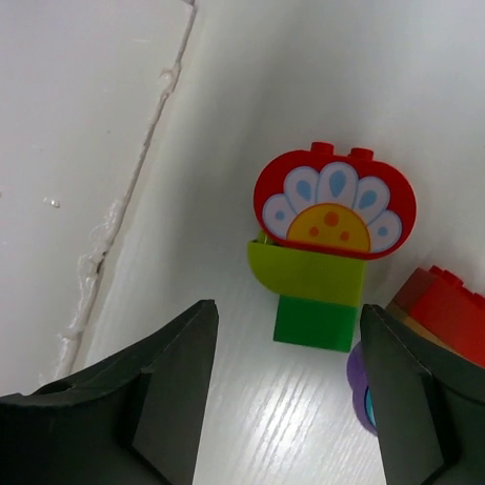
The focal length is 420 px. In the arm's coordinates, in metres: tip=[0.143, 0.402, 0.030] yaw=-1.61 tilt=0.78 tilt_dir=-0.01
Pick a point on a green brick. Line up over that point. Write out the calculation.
Green brick: pixel (311, 323)
Going straight down, the gripper lands at: (286, 308)
Error right in the image ≈ 0.010 m
Error up in the image ≈ -0.006 m
Image right, in the arm's axes = (cos(yaw), sin(yaw)) = (cos(-1.61), sin(-1.61)) = (-0.039, -0.999)
Image up, in the arm's axes = (-sin(yaw), cos(yaw)) = (0.999, -0.039)
Move = error right · image right + error up · image up = 0.010 · (-0.039, -0.999) + (-0.006) · (0.999, -0.039) = (-0.006, -0.010) m
Target = tip + move = (0.143, 0.402) + (-0.006, -0.010) = (0.137, 0.392) m
Length of the move = √((-0.006)² + (-0.010)²) = 0.012 m
Lined up before moving (within 0.02 m)? 0.012 < 0.02, so yes
